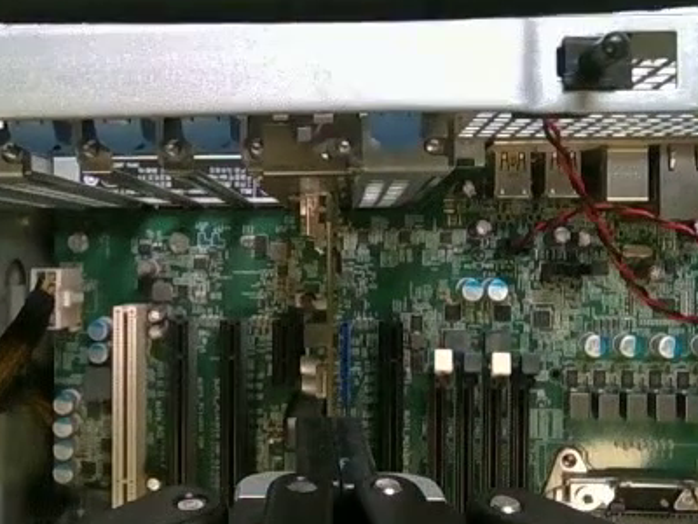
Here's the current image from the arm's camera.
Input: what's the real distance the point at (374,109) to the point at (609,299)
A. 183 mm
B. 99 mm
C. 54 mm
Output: A. 183 mm
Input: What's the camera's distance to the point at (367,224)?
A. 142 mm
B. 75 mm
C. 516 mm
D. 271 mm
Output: D. 271 mm
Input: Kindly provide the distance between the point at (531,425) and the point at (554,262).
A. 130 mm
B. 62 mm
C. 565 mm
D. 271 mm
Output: B. 62 mm
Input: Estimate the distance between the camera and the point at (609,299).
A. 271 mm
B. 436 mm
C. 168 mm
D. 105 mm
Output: A. 271 mm
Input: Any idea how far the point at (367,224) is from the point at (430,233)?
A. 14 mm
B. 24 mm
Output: B. 24 mm
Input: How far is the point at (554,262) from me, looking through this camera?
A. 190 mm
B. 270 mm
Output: B. 270 mm
